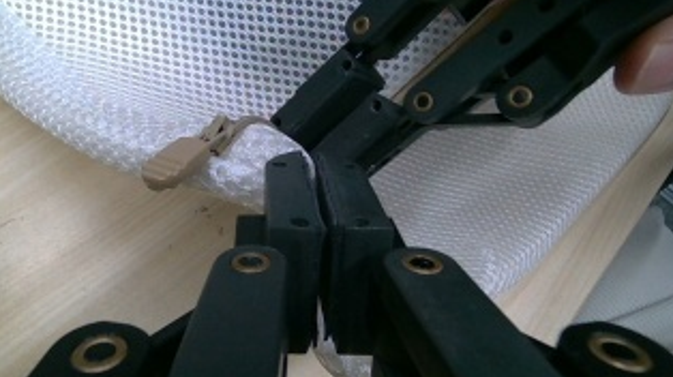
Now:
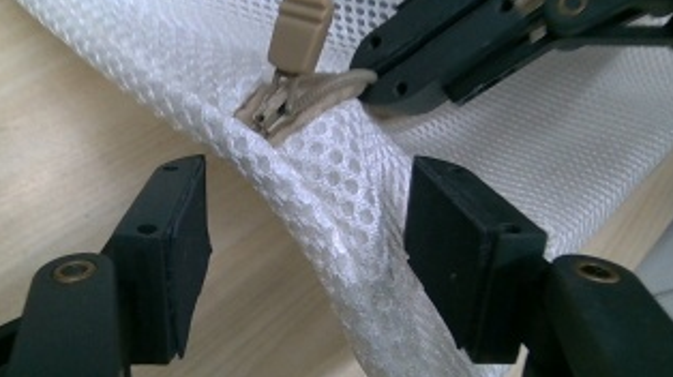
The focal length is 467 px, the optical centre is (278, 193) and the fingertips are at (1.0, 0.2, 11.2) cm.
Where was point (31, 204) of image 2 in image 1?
[37, 283]
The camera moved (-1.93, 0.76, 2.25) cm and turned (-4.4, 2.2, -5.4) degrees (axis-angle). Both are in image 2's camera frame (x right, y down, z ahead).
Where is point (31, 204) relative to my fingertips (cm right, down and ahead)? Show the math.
Same point in image 1: (37, 283)
Lens distortion: small
With the camera's turn undone = (37, 283) rotated by (4.4, -2.2, 5.4) degrees = (11, 224)
Shift in x = 11 - 31 = -20 px
Pixels from centre = 11 - 278 = -267 px
Depth = (focal length · move right - pixels from centre · move ahead) / shift = (467 · (-1.93) - (-267) · 2.25) / (-20) = (-901.31 - (-600.75)) / (-20) = -300.56 / (-20) = 15.0 cm
Right of the camera = (x - centre x) · depth / focal length = (31 - 278) · 15.0 / 467 = -7.9 cm
Down from the camera = (y - centre y) · depth / focal length = (204 - 193) · 15.0 / 467 = 0.4 cm
Offset = (right, down, depth) - fingertips = (-7.9, 0.4, 15.0) - (1.0, 0.2, 11.2) = (-8.9, 0.2, 3.8) cm
Would closing now pinch that exact spot? no
